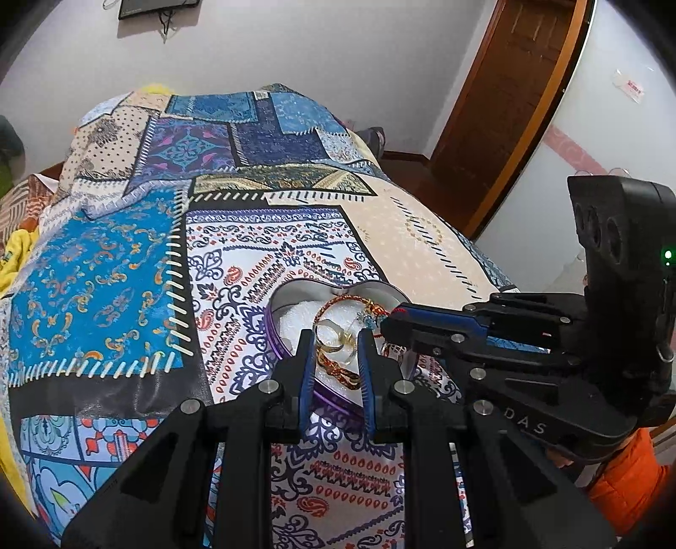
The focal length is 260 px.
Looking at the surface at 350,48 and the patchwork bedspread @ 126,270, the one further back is the surface at 350,48.
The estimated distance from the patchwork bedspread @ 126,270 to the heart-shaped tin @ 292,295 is 6.0 inches.
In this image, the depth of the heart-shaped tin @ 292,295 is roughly 6.3 inches.
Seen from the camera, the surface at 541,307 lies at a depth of 4.9 inches.
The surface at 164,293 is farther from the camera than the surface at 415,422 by 3.8 inches.
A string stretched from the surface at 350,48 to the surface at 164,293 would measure 62.6 inches.
